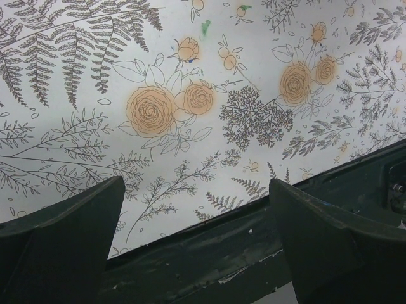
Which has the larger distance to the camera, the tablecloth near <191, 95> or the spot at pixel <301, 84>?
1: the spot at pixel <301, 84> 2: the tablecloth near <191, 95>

1

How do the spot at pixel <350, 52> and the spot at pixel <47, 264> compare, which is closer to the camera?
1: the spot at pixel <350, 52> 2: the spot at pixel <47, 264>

2

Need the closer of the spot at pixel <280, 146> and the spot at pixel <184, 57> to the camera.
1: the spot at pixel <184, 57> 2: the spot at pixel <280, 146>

1

